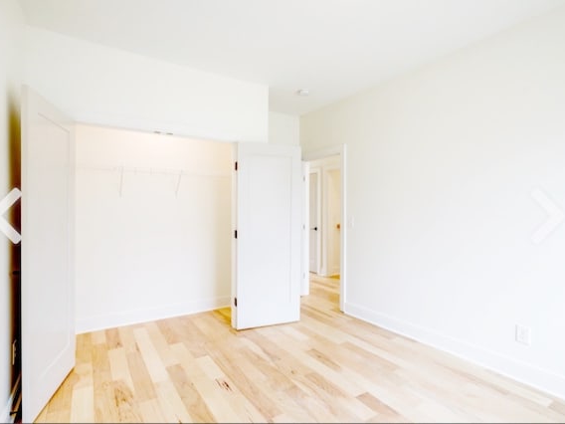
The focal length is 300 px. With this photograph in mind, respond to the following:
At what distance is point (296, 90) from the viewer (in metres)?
3.53

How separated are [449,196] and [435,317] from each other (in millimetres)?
1147

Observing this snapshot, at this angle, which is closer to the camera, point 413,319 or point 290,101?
point 413,319

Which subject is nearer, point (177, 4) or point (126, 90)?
point (177, 4)

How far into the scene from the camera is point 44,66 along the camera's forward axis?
7.59 feet

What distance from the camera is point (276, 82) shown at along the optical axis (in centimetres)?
332

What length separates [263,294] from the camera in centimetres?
325

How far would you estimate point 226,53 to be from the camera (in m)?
2.70

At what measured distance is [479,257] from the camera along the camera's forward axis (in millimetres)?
2540

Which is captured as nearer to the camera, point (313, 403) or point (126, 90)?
point (313, 403)

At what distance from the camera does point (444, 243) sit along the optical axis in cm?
280

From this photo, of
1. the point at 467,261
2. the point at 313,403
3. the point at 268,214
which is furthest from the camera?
the point at 268,214

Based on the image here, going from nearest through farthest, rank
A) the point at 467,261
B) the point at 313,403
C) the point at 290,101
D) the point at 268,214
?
the point at 313,403 < the point at 467,261 < the point at 268,214 < the point at 290,101

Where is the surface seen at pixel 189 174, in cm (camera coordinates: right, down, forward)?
(-116, -46, 367)

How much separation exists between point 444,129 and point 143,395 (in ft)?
10.7

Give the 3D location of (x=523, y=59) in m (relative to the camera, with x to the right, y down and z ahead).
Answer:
(1.82, -1.15, 2.29)

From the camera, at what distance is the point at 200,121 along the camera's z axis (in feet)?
9.95

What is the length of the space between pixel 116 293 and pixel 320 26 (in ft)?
10.8

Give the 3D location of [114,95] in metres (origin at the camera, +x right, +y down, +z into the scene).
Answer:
(-1.48, -1.03, 2.59)

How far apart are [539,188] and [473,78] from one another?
1.06 meters

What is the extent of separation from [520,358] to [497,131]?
5.79ft

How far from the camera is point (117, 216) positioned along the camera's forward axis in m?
3.25

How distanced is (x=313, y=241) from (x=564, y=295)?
13.6 feet
